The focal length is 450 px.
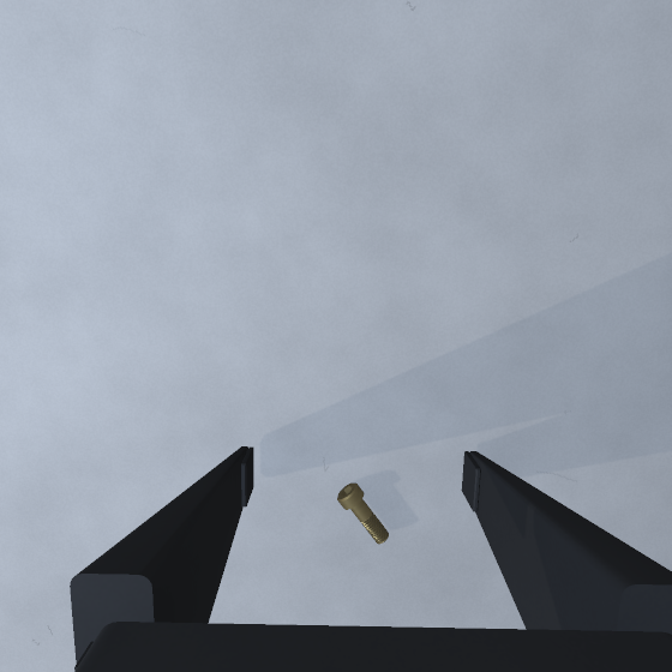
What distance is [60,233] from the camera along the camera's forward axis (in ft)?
0.506

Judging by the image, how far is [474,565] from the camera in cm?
17.5

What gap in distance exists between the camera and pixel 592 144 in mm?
148

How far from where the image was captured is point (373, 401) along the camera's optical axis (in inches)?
6.45

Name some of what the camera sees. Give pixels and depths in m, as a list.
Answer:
- bolt (363, 510): 0.163 m

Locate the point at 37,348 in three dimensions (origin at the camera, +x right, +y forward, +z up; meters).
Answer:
(-0.107, 0.161, -0.004)

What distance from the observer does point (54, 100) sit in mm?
147

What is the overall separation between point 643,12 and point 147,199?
17.0 centimetres

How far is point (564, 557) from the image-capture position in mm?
96

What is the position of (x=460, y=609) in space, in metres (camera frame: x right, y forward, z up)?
(0.049, 0.178, -0.108)

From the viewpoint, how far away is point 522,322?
0.159 meters

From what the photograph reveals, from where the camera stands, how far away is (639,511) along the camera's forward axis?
0.560 feet
